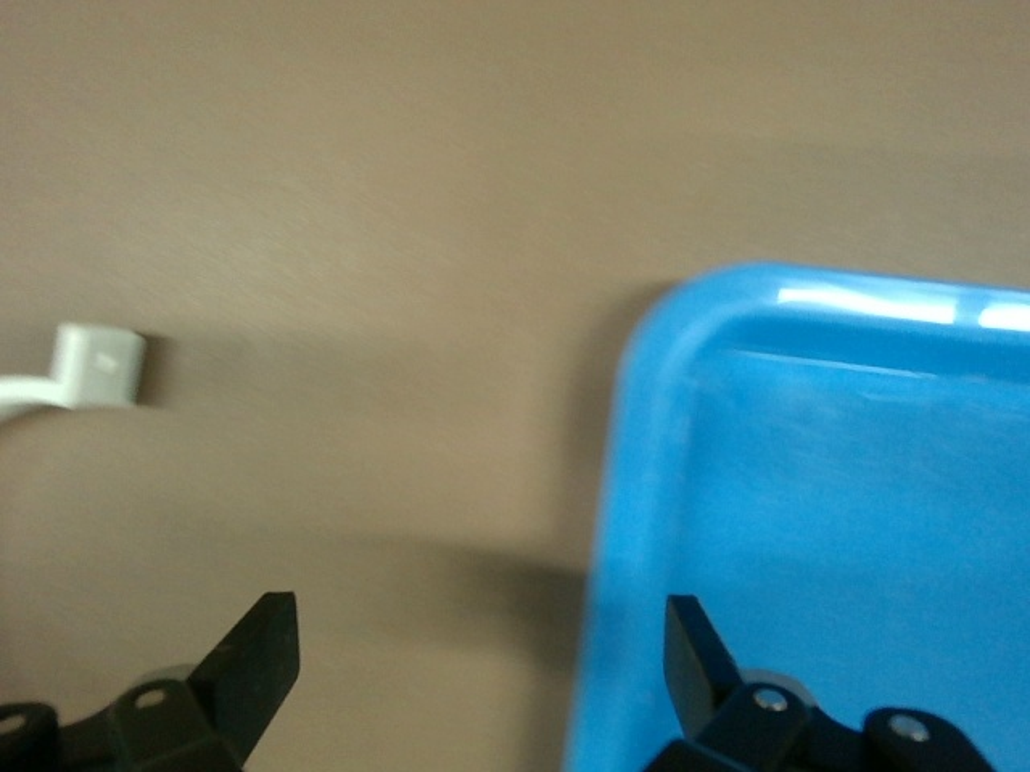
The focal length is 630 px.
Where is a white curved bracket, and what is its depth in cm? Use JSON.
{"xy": [98, 361], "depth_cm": 19.3}
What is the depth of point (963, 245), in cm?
18.7
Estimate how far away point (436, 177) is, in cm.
19.8
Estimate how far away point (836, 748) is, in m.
0.10
